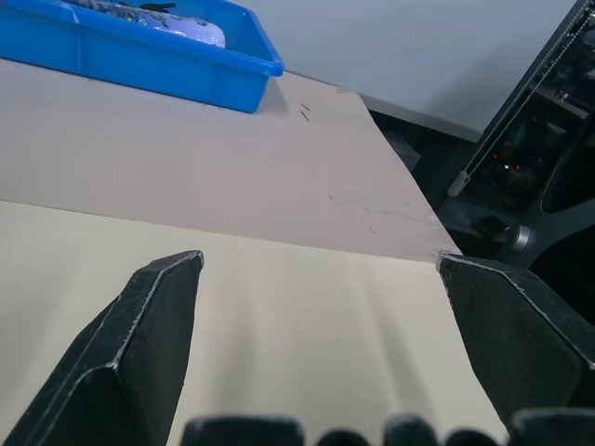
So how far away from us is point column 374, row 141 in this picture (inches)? ~18.7 inches
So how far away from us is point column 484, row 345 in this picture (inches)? ~3.2 inches
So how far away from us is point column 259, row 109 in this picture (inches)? ~16.6 inches
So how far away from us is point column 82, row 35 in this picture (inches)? ~11.9 inches
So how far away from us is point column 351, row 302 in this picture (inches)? ~8.5 inches
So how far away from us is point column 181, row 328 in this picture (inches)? ~3.2 inches
